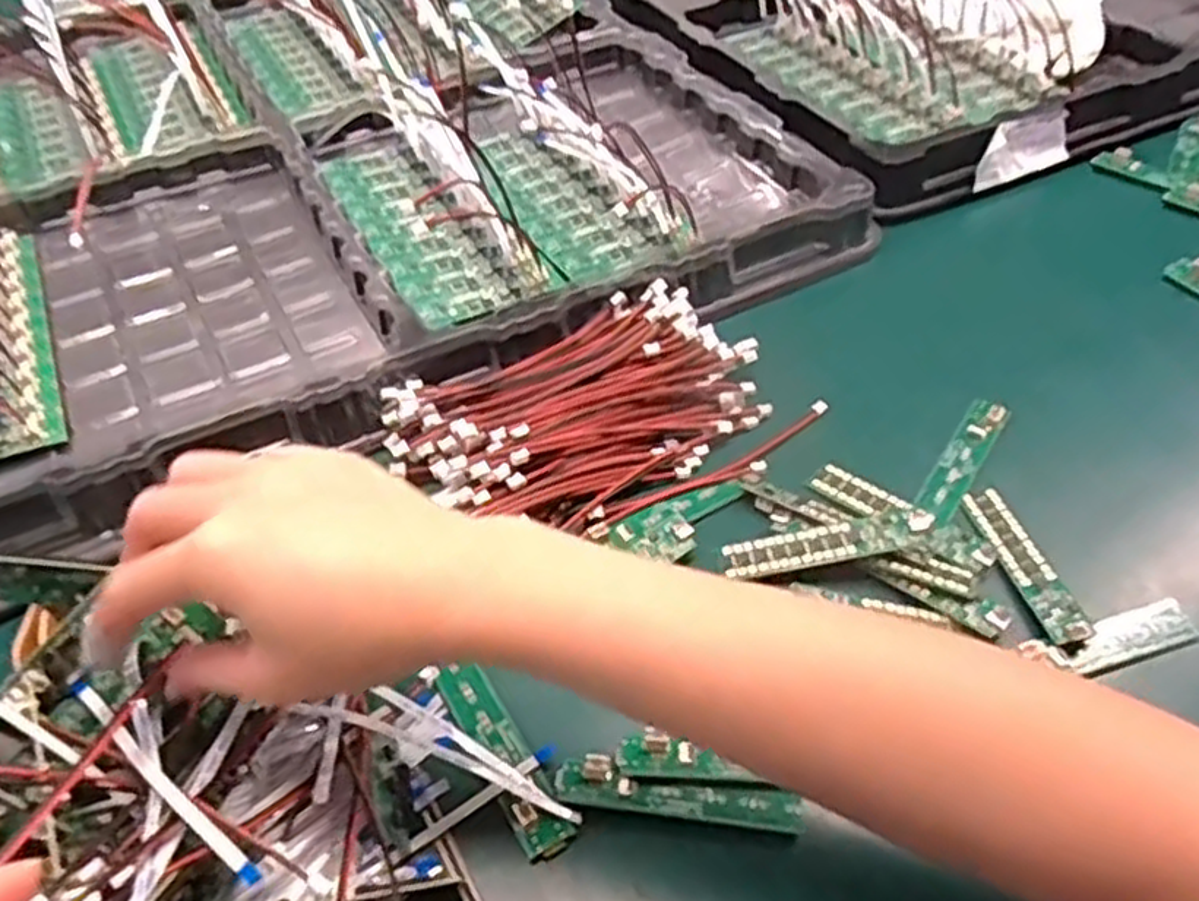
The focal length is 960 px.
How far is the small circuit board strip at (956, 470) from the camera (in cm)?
44.1
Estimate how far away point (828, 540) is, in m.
0.398
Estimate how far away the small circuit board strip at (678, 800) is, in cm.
33.1
